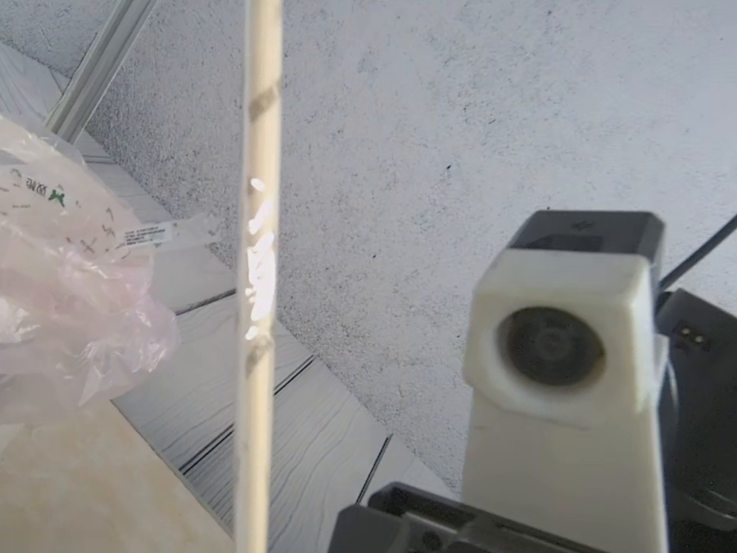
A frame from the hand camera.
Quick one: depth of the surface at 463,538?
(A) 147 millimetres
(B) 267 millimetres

A

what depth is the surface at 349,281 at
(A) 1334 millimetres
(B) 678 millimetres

B

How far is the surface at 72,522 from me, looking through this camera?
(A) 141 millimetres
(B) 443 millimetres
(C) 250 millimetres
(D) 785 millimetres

B

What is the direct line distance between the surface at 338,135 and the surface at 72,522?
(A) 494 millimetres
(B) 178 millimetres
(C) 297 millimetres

A

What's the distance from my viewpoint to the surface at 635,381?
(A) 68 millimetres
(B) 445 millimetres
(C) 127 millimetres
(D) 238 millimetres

C

